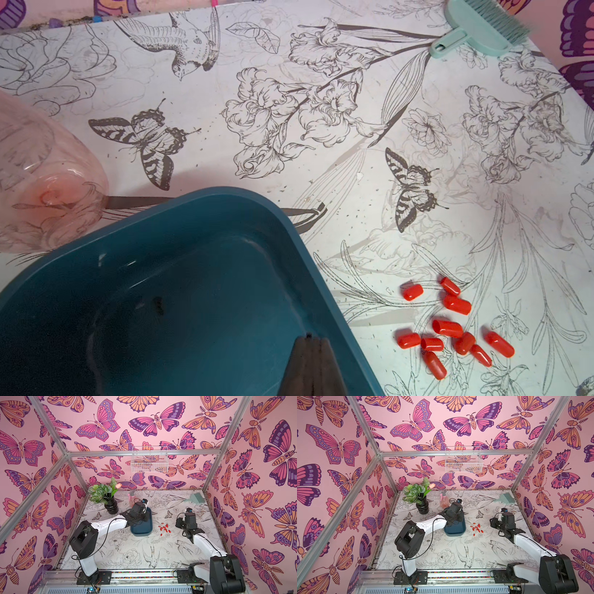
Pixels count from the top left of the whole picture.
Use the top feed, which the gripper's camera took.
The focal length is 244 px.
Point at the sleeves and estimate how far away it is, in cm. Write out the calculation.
Location: (447, 327)
Edge pixels: (433, 326), (463, 332)
Size in pixels = √((463 − 433)² + (332 − 326)²) = 31 px
Real size ≈ 2.6 cm
Depth = focal length × real size / size in pixels = 244 × 2.6 / 31 = 20.5 cm
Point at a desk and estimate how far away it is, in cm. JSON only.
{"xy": [353, 114], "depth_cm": 28.4}
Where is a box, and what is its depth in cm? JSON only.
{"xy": [216, 312], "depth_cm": 18.9}
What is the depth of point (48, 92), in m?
0.227
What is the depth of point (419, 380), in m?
0.201
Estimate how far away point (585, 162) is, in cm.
32.8
